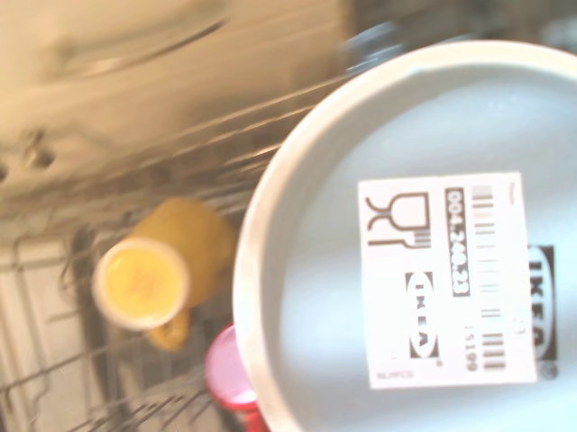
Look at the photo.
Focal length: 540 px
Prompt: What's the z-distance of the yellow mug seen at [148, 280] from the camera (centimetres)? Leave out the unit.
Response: 45.2

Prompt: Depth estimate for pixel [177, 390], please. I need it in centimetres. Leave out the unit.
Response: 58.6

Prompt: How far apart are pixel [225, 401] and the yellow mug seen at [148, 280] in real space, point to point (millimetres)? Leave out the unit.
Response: 120

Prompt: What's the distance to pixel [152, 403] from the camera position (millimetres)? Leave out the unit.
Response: 594

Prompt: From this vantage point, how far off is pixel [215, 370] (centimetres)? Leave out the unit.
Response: 46.1

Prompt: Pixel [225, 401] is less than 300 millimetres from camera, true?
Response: No

